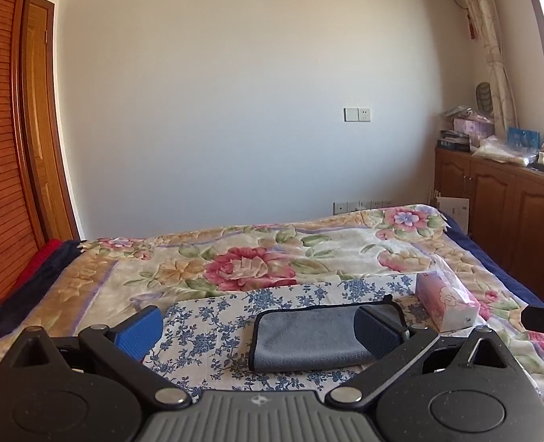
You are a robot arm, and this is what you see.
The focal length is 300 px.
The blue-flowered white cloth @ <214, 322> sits 0.58 m from the camera.
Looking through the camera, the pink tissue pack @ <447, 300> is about 0.48 m away.
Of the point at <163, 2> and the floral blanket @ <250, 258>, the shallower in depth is the floral blanket @ <250, 258>.
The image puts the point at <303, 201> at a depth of 1.84 m.
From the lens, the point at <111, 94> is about 1.52 m away.
